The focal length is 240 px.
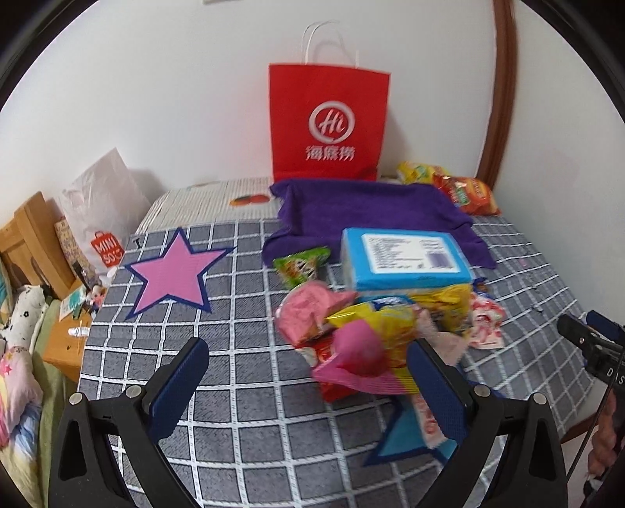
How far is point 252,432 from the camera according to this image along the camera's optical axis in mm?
169

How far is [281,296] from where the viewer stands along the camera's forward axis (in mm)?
286

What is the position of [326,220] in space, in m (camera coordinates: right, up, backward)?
(0.031, 0.087, -0.402)

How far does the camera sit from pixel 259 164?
1.747ft

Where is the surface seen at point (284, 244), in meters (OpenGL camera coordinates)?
(-0.031, 0.036, -0.310)

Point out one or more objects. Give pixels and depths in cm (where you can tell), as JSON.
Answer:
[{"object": "green packet", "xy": [301, 266], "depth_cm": 26.1}, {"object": "pink star", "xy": [176, 272], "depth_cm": 31.0}, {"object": "blue box", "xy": [406, 258], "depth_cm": 25.5}, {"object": "purple towel", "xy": [371, 211], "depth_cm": 43.0}, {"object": "white Miniso bag", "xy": [102, 211]}, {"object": "grey checked tablecloth", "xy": [242, 313], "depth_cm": 26.6}]

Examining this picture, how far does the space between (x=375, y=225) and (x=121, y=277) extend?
16.91 inches

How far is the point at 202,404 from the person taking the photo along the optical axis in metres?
0.184

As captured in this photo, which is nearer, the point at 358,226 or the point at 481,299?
the point at 481,299

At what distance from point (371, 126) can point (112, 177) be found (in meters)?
0.543

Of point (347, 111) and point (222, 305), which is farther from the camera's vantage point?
point (347, 111)

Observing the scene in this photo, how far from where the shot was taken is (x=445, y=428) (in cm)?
6.3

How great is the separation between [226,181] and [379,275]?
463mm

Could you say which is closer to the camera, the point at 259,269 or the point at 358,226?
the point at 259,269

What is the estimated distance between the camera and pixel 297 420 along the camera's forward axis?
179mm

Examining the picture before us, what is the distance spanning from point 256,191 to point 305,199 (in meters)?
0.123

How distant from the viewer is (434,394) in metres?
0.077

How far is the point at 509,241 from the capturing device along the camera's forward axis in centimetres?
40.0
